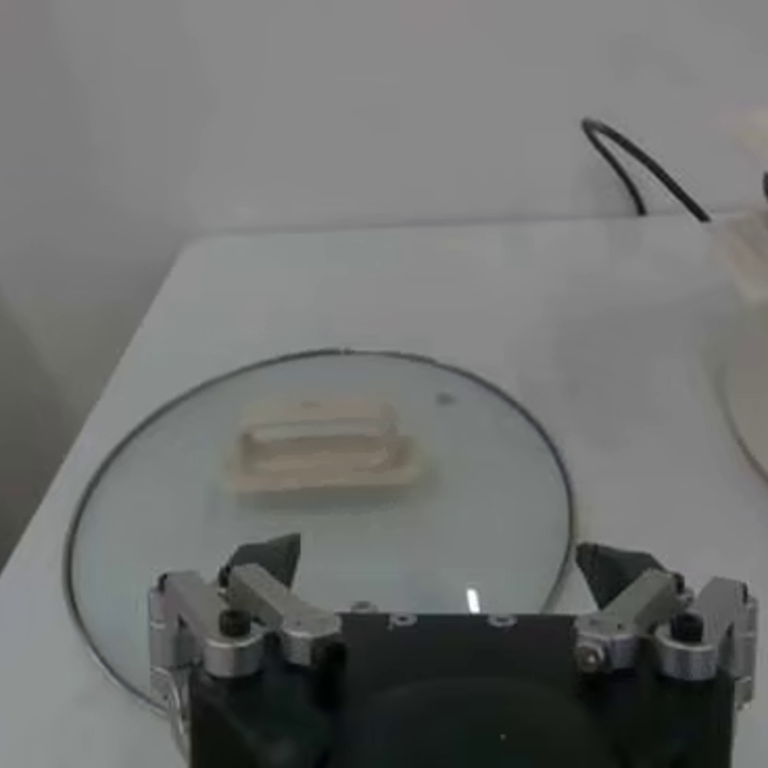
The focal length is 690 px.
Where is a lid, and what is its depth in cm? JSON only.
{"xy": [370, 451], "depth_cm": 37.6}
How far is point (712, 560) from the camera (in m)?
0.361
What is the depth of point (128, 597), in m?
0.348
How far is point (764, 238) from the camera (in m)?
0.354
